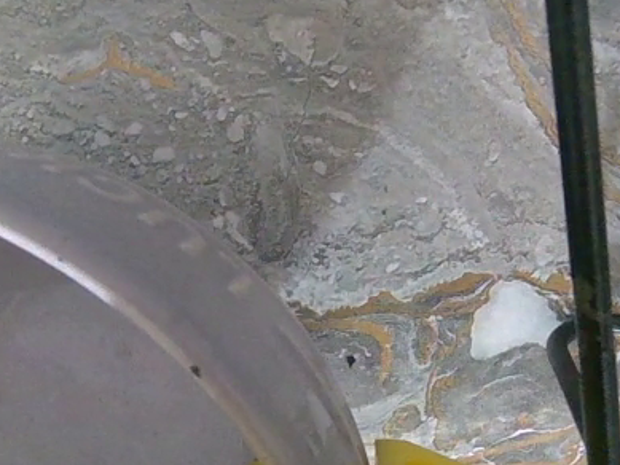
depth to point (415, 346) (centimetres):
14
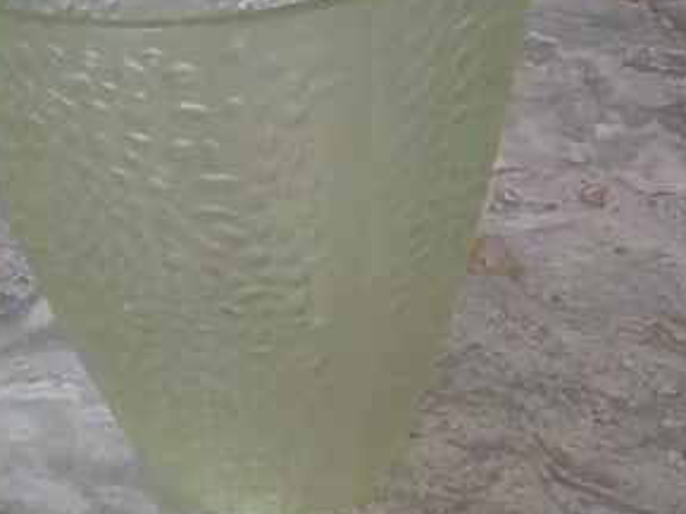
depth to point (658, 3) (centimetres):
31
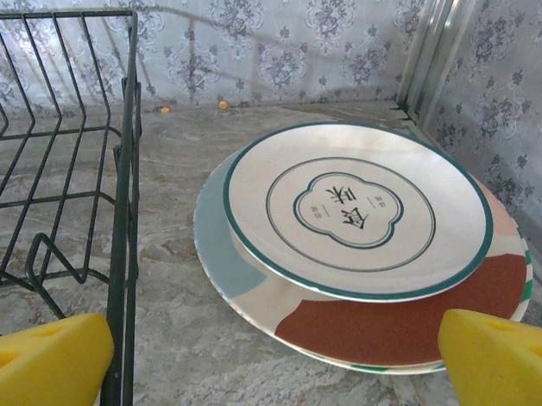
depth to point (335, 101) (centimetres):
49
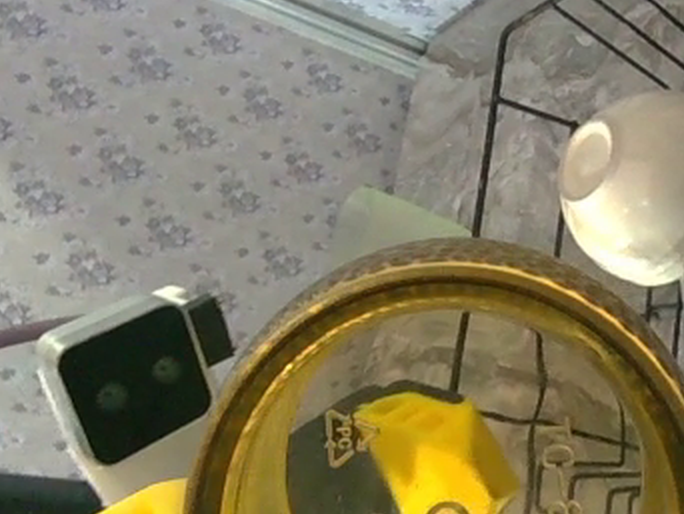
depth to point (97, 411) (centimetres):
24
